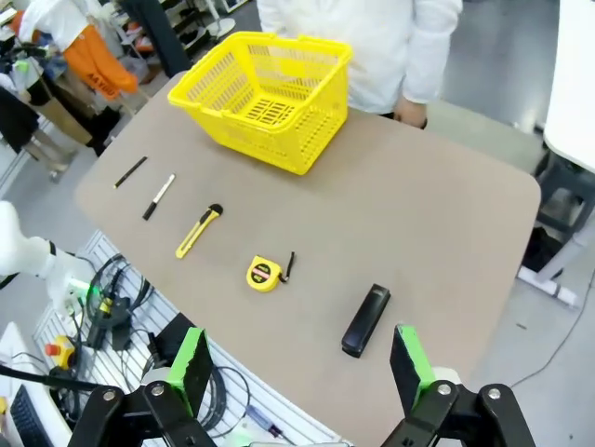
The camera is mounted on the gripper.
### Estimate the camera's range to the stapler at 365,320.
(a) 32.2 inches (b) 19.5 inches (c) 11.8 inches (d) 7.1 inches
(b) 19.5 inches

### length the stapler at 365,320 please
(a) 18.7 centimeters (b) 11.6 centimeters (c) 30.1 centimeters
(b) 11.6 centimeters

